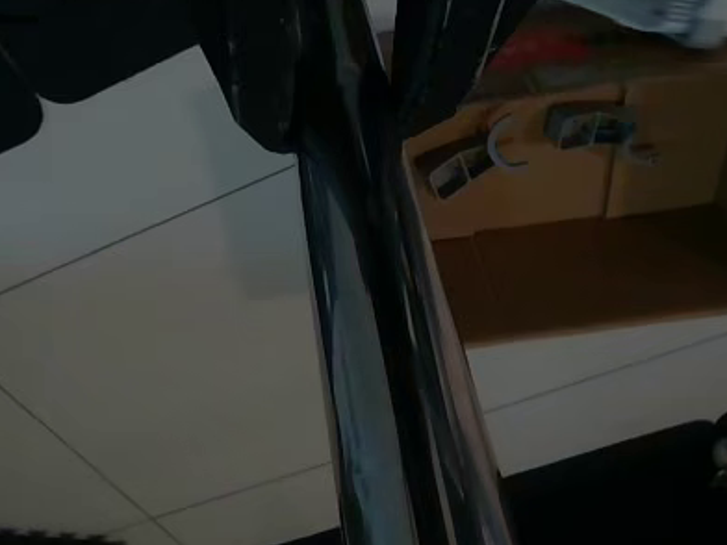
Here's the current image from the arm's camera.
Operator: Find out if pixel 147,254 is farther than 21 in from the camera
(yes/no)
Robot: Yes
Operator: How far does the dark metal pole located at 397,380 lie from the point of view of this shot? A rough figure will do. Tell me briefly.
Robot: 3 in from the camera.
Operator: The dark metal pole located at 397,380 to the cardboard box located at 629,214, how far? A rough figure will do. Tell me briefly.
Robot: About 32 in, straight-line.
Operator: What is the depth value of pixel 713,134? A rough figure will do. Tell me briefly.
Robot: Around 31 in.
Operator: Distance, pixel 486,138 to pixel 438,523? A rough figure will do. Answer in a sentence.
Robot: It's about 27 in.
Operator: Is the cardboard box located at 629,214 more than 50 in from where the picture was taken? (yes/no)
Robot: No
Operator: What is the distance between the camera and pixel 238,169? A rough figure will do. Tell me briefly.
Robot: Around 30 in.
Operator: Distance between pixel 492,178 and pixel 685,149 please
A rough figure will do. Tell me briefly.
Robot: Best guess: 8 in.
